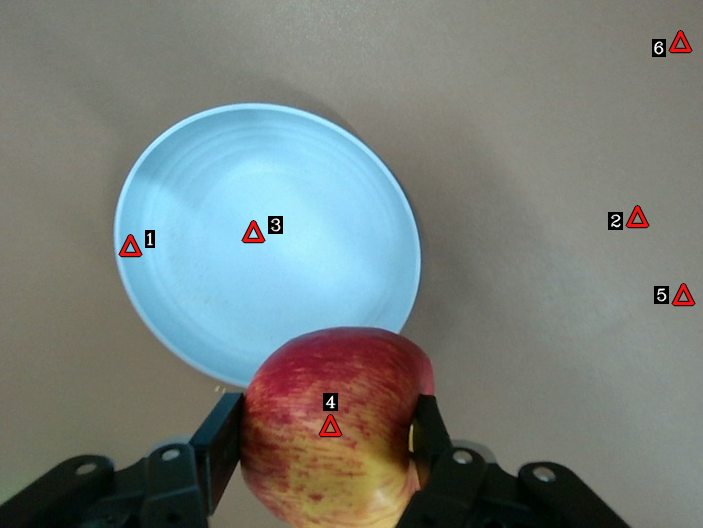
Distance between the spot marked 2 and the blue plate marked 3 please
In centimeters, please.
26.2
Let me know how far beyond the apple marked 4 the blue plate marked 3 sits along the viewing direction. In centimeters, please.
17.2
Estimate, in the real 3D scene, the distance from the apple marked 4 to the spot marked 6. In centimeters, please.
29.2
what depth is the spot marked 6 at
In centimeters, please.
24.7
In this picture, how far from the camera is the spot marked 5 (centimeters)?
30.5
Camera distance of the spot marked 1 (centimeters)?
28.6
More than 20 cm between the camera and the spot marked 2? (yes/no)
Yes.
